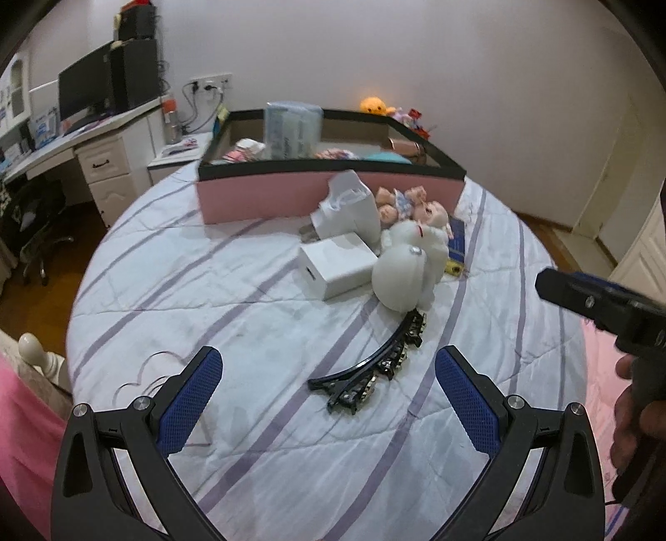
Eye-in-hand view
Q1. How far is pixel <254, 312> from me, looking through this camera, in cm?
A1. 16.4cm

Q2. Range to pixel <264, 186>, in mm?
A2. 213mm

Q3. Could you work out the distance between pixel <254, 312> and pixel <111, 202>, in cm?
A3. 126.7cm

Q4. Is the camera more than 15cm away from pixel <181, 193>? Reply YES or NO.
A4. YES

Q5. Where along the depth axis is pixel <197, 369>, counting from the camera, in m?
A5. 0.085m

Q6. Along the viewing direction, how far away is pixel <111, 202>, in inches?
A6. 34.3in

